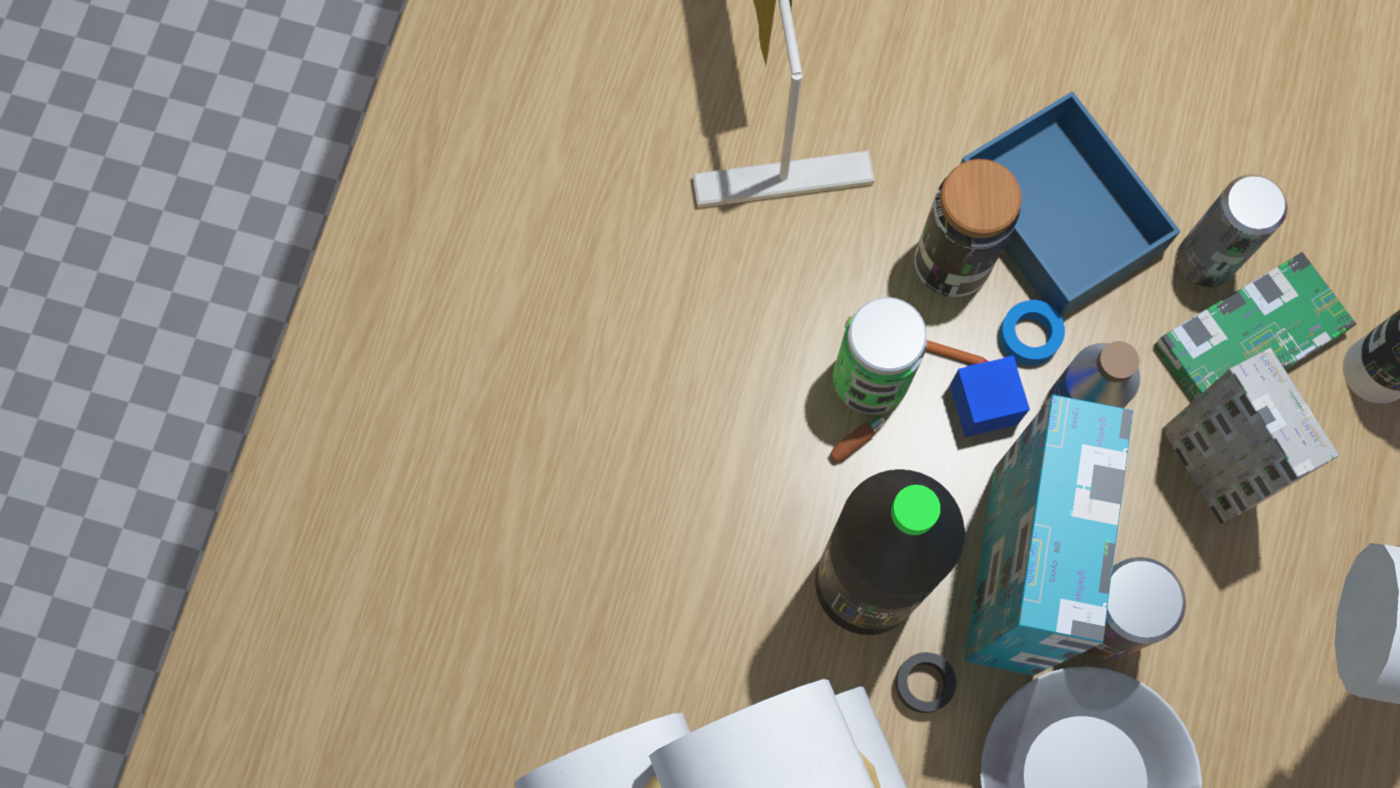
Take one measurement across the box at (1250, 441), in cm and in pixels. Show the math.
Real span ≈ 9.5 cm
Edge pixels: (1214, 382), (1280, 490)
Span in the image = √((1280 − 1214)² + (490 − 382)²) = 127 px
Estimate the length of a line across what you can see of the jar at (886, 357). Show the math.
Real span ≈ 6.4 cm
Edge pixels: (841, 343), (918, 368)
Span in the image = √((918 − 841)² + (368 − 343)²) = 81 px
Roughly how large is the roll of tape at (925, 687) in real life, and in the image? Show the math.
Real span ≈ 4.8 cm
Edge pixels: (925, 652), (925, 712)
Span in the image = 712 − 652 = 60 px
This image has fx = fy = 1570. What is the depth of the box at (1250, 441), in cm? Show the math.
Depth = focal length × real span ÷ span in the image = 1570 × 9.5 ÷ 127 = 117.4 cm
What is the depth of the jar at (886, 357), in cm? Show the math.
Depth = focal length × real span ÷ span in the image = 1570 × 6.4 ÷ 81 = 124.0 cm
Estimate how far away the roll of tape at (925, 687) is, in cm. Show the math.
Depth = focal length × real span ÷ span in the image = 1570 × 4.8 ÷ 60 = 125.6 cm
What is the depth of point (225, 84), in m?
2.239
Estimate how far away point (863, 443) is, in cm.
134.4
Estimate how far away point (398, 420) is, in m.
1.359
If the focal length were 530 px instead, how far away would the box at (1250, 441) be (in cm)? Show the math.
Depth = focal length × real span ÷ span in the image = 530 × 9.5 ÷ 127 = 39.6 cm
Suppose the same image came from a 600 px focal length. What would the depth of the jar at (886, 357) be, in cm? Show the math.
Depth = focal length × real span ÷ span in the image = 600 × 6.4 ÷ 81 = 47.4 cm
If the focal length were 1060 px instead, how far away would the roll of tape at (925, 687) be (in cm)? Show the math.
Depth = focal length × real span ÷ span in the image = 1060 × 4.8 ÷ 60 = 84.8 cm
